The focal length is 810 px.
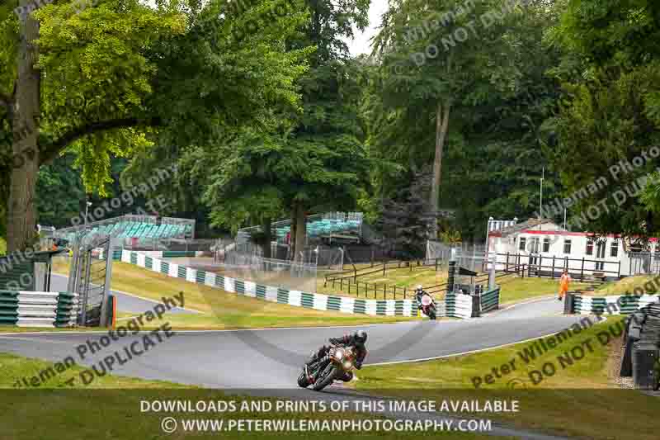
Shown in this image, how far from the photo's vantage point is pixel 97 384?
1286 centimetres

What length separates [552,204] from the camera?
57.6 meters

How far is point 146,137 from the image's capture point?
31.4 metres

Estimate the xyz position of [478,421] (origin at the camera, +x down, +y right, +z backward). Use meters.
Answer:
(3.02, 2.24, -12.22)

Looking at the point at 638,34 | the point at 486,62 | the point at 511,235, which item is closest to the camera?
the point at 638,34

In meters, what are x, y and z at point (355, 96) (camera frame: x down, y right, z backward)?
(-8.24, 1.69, -54.53)

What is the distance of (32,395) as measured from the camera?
38.7 ft

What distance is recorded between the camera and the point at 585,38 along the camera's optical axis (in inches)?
899

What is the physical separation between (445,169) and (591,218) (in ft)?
144

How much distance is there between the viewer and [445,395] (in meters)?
14.9

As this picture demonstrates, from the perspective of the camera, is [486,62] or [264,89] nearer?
[264,89]

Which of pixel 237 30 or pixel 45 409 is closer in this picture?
pixel 45 409

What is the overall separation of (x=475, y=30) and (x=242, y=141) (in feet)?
70.1

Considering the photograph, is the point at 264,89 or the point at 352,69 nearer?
the point at 264,89

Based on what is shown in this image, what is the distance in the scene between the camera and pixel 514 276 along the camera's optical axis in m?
48.1

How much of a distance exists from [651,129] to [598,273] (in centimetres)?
2388

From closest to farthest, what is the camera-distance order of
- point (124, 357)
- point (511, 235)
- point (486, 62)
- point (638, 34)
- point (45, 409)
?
1. point (45, 409)
2. point (124, 357)
3. point (638, 34)
4. point (511, 235)
5. point (486, 62)

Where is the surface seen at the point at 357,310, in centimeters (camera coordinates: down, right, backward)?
(472, 144, -4231)

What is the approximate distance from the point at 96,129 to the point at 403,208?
116ft

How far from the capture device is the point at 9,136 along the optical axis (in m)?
24.6

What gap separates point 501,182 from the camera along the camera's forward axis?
204 feet

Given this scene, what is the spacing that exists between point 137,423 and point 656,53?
57.1 feet

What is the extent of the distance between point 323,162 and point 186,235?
2331 cm
